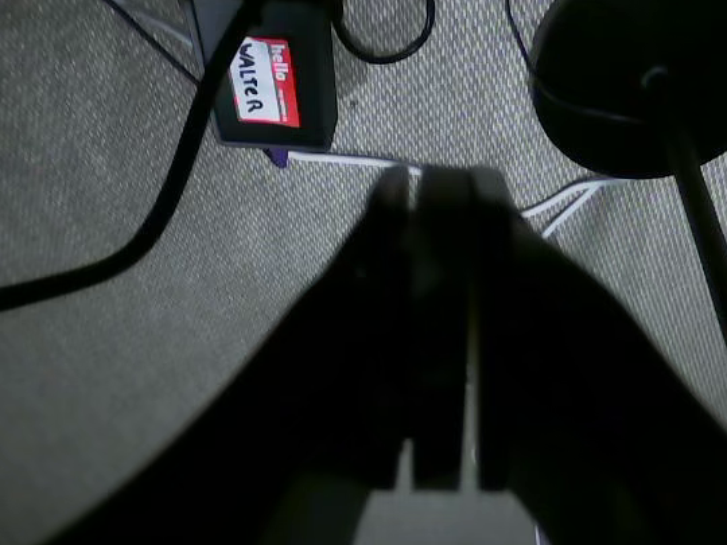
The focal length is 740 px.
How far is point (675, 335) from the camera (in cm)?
88.9
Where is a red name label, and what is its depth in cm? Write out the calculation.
Position in the image: (271, 81)
Edge pixels: (257, 38), (268, 123)
Size in the image = √((268 − 257)² + (123 − 38)²) = 86 px
Physical size ≈ 6.6 cm
Distance = focal length × physical size ÷ size in the image = 740 × 6.6 ÷ 86 = 56.8 cm
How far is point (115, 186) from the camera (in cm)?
73.2
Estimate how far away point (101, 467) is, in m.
1.08
